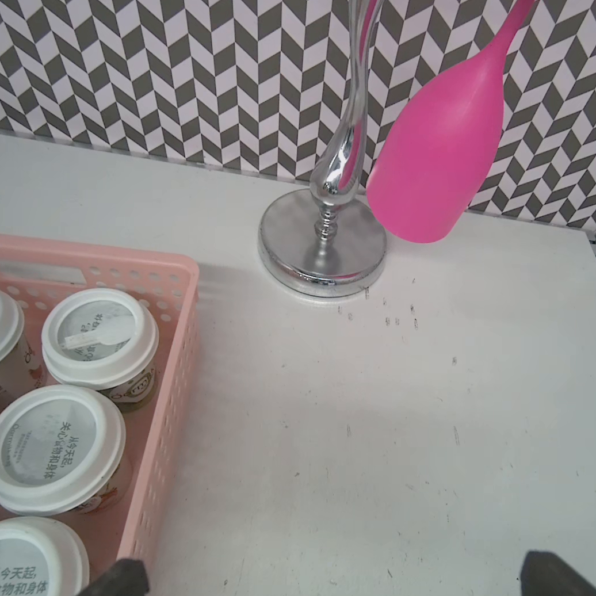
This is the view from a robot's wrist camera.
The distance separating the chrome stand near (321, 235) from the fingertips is 0.372 m.
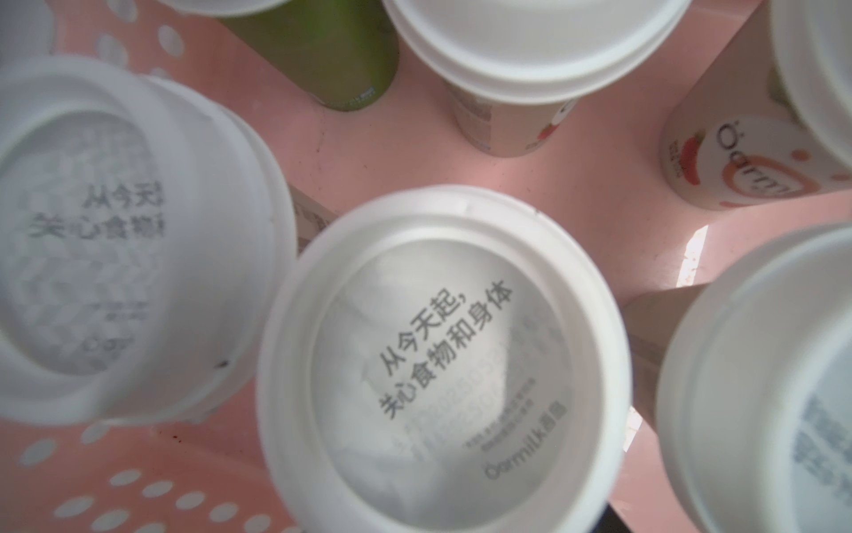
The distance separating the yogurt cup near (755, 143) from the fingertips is 0.122 m.
